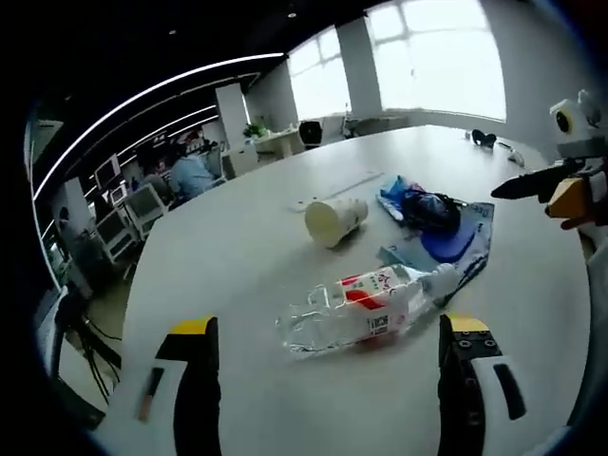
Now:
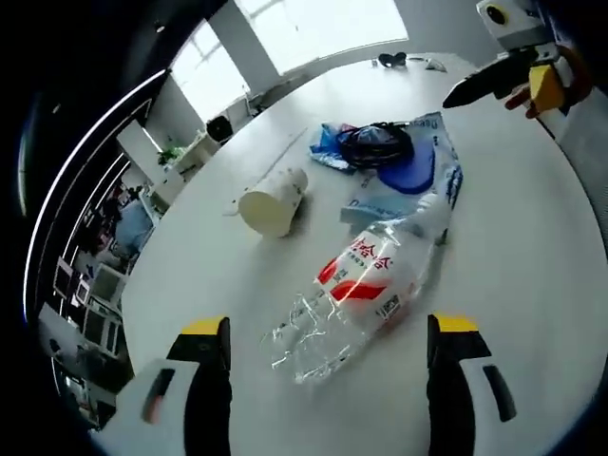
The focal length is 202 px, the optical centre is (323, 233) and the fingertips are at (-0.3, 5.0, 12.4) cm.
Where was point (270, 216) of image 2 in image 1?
[326, 227]
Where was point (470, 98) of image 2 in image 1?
[516, 194]
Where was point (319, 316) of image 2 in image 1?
[329, 304]
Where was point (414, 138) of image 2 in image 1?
[463, 218]
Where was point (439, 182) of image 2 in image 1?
[463, 261]
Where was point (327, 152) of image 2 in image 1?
[392, 201]
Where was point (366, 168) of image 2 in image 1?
[414, 227]
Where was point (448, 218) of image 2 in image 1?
[456, 289]
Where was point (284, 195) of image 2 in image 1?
[345, 217]
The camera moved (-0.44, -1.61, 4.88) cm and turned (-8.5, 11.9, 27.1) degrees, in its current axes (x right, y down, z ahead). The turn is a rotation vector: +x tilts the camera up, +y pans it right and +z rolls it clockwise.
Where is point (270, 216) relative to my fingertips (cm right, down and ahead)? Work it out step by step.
In image 1: (326, 227)
Lens distortion: too large to triangulate
Depth ≈ 21.8 cm
Right of the camera ≈ -5.9 cm
Down from the camera ≈ -1.9 cm
Offset = (right, down, depth) - fingertips = (-5.9, -1.9, 21.8) - (-0.3, 5.0, 12.4) = (-5.6, -6.9, 9.4) cm
If I closed now, would that point be between the fingertips? no
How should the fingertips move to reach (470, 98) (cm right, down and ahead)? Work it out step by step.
In image 1: (516, 194)
Lens distortion: too large to triangulate
Depth ≈ 13.1 cm
Right of the camera ≈ 15.5 cm
Down from the camera ≈ -14.2 cm
Offset = (right, down, depth) - fingertips = (15.5, -14.2, 13.1) - (-0.3, 5.0, 12.4) = (15.8, -19.2, 0.7) cm
If I closed now, would that point be between the fingertips? no
